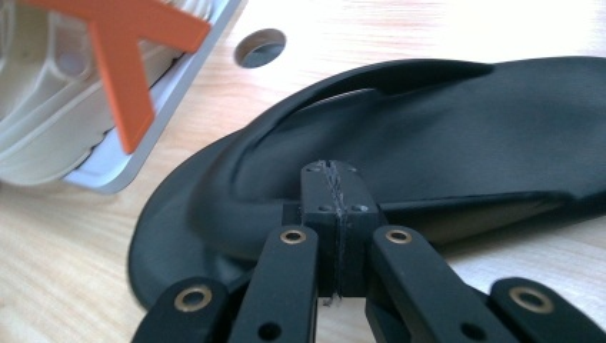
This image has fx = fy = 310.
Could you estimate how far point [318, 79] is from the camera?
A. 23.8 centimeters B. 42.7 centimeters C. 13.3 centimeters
A

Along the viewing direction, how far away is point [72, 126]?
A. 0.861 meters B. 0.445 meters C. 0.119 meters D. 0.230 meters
D

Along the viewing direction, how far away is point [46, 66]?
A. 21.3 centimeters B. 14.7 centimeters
A

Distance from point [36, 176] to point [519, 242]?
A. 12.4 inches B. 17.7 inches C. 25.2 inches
A

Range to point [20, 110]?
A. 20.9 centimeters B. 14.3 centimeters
A

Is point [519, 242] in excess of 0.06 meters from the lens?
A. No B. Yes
B

